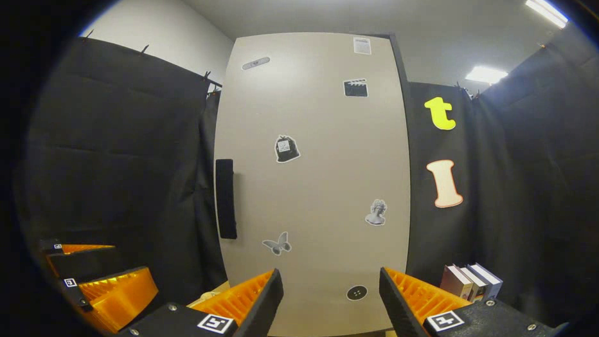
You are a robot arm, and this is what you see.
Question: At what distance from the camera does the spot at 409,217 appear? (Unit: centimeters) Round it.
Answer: Depth: 25 cm.

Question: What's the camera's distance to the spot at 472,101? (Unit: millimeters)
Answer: Somewhere near 795 mm.

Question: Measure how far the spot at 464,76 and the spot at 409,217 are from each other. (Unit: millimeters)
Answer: ~3099 mm

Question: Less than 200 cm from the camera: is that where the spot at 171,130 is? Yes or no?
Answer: Yes.

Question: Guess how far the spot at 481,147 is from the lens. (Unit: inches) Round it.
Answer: I'd say 26 in.

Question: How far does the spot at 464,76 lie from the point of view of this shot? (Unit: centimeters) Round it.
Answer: It's 191 cm away.

